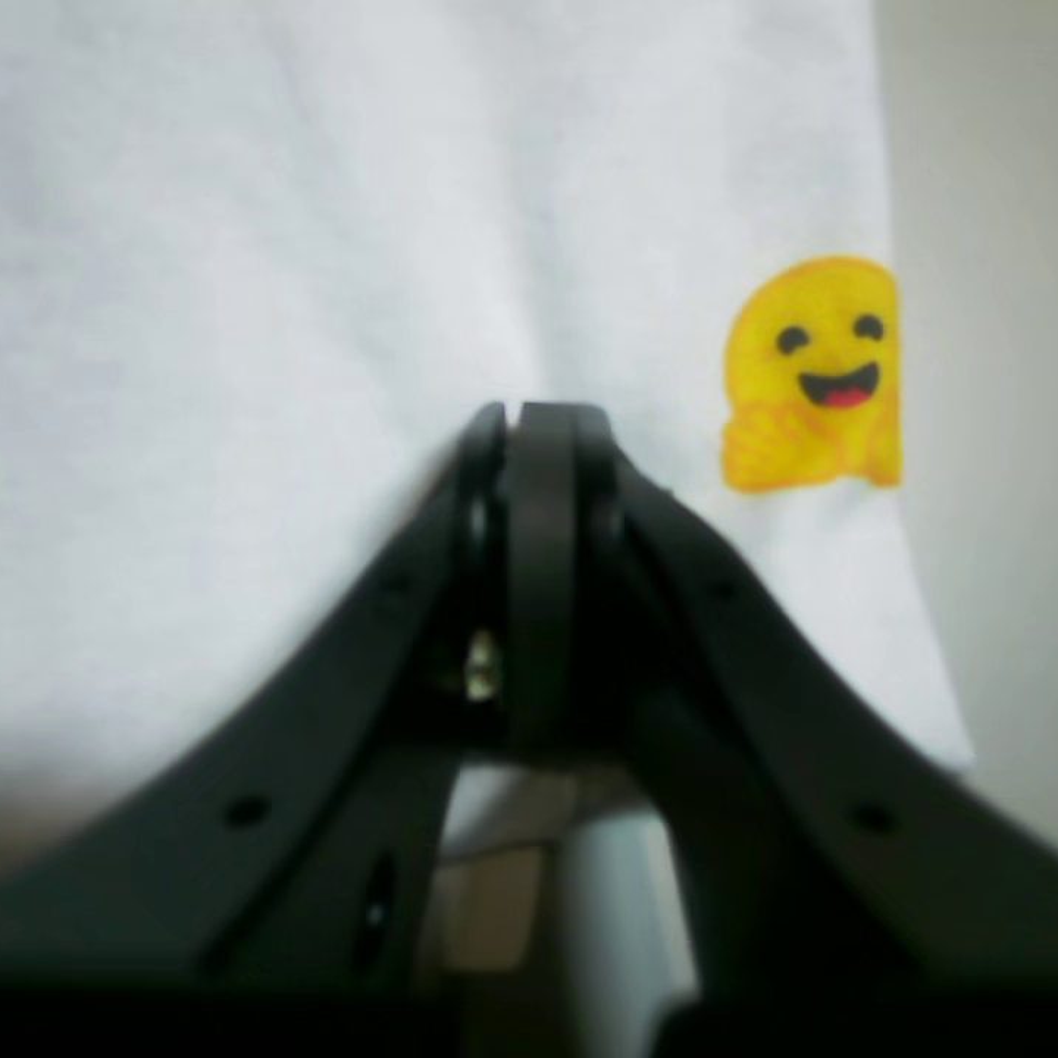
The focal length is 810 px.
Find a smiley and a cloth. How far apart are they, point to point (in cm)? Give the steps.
Smiley: at (816, 373), depth ≈ 13.5 cm
Cloth: at (58, 296), depth ≈ 11.4 cm
Difference in the image plane ≈ 11.5 cm
Depth difference = 13.5 - 11.4 = 2.1 cm
Total distance = sqrt(difference in the image plane^2 + depth difference^2) = sqrt(11.5^2 + 2.1^2) = 11.7 cm
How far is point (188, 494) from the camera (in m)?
0.12
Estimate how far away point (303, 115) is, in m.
0.12
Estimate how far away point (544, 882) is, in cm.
11.5
